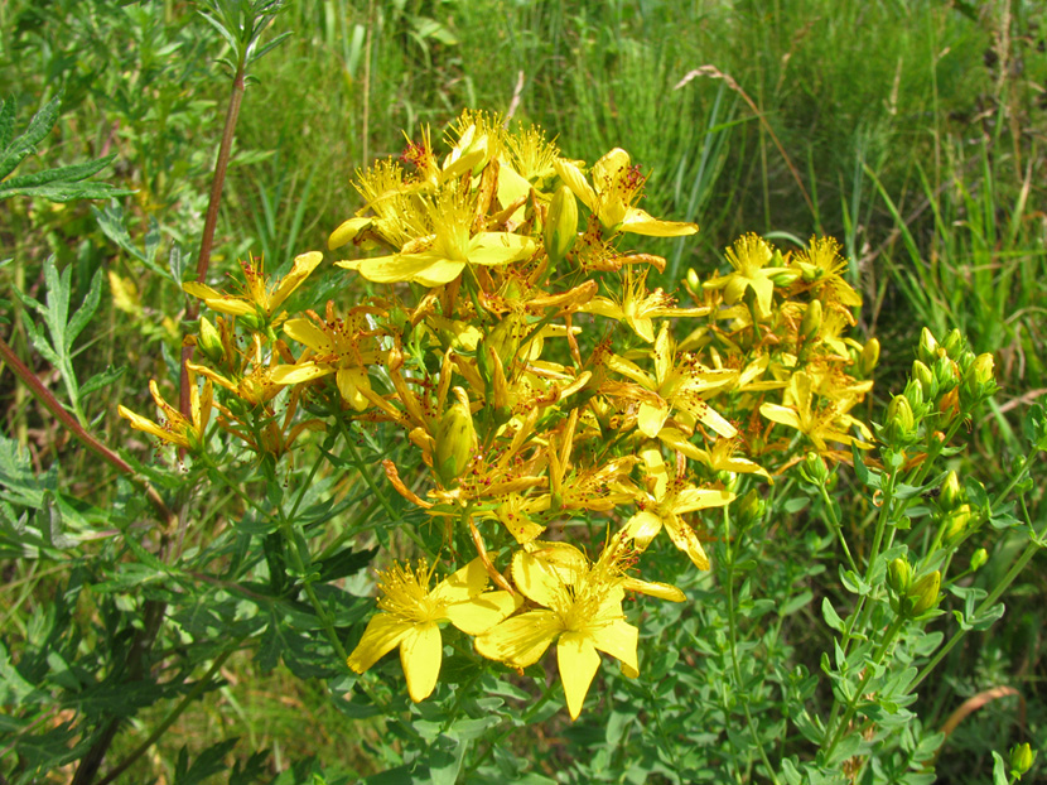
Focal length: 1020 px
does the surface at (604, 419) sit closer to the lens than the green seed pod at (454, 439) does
no
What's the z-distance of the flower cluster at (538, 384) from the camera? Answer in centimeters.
about 14.2 cm
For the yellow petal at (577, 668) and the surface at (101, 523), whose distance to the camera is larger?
the surface at (101, 523)
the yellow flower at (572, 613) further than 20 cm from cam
no
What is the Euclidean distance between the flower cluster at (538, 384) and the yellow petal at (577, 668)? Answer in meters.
about 0.039 m
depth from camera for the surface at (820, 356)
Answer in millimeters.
about 173 mm
